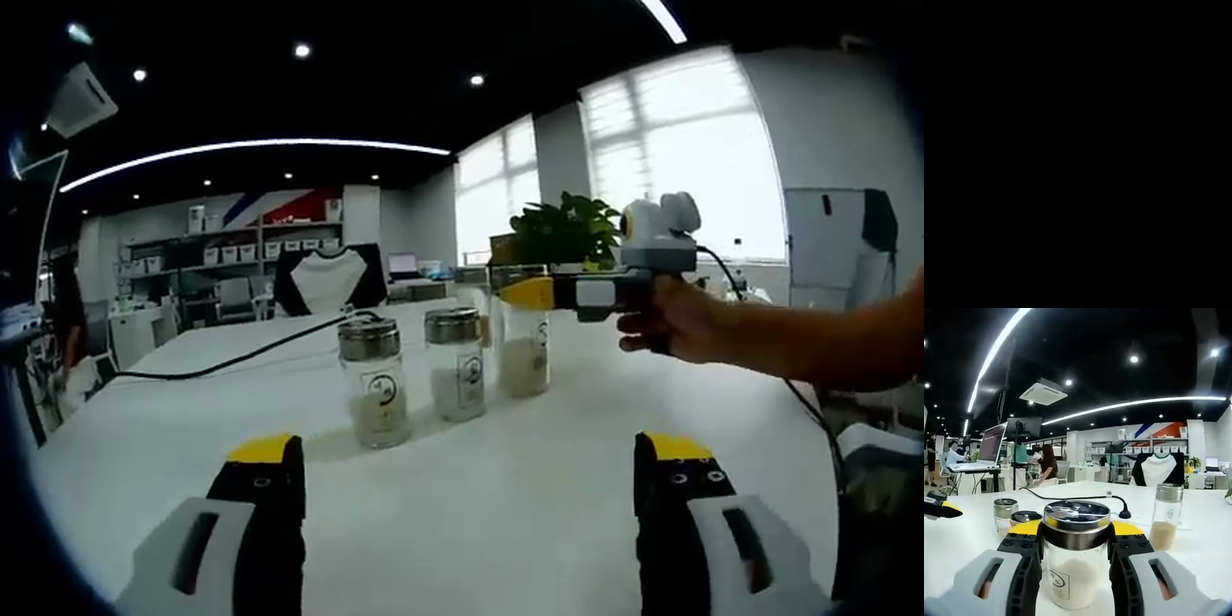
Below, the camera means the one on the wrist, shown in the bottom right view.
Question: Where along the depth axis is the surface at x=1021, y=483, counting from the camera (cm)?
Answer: 204.3 centimetres

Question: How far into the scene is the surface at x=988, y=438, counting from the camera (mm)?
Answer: 718 millimetres

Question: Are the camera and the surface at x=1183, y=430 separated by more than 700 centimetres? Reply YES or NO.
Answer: NO

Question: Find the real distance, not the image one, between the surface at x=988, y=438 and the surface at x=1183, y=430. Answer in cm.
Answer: 512.7 centimetres

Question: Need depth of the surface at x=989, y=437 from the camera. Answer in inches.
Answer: 28.4 inches

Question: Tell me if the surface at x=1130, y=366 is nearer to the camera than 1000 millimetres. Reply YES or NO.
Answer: NO

